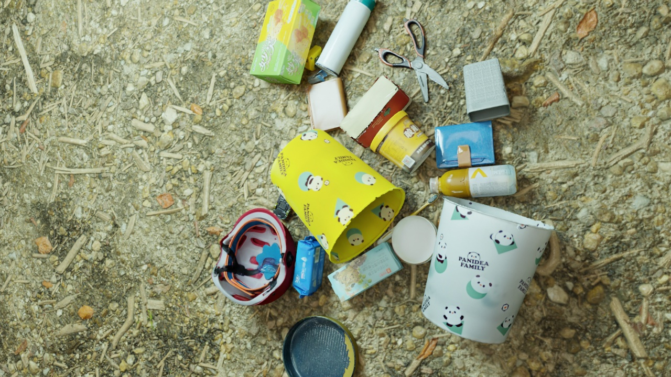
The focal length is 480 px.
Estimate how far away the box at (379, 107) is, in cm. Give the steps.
Opposite edges: (398, 86), (351, 137)
Real span ≈ 17.0 cm
Span in pixels = √((398 - 351)² + (137 - 86)²) = 69 px
Distance from the camera = focal length · real span / span in pixels = 480 · 17.0 / 69 = 118.3 cm
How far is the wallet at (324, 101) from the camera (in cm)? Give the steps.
Opposite edges: (327, 80), (327, 130)
Real span ≈ 13.2 cm
Span in pixels = 130 - 80 = 50 px
Distance from the camera = focal length · real span / span in pixels = 480 · 13.2 / 50 = 126.7 cm
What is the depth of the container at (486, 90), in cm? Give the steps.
Opposite edges: (477, 61), (491, 119)
Real span ≈ 13.5 cm
Span in pixels = √((491 - 477)² + (119 - 61)²) = 60 px
Distance from the camera = focal length · real span / span in pixels = 480 · 13.5 / 60 = 108.0 cm
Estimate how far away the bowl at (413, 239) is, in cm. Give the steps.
Opposite edges: (413, 215), (413, 264)
Real span ≈ 11.6 cm
Span in pixels = 264 - 215 = 49 px
Distance from the camera = focal length · real span / span in pixels = 480 · 11.6 / 49 = 113.6 cm
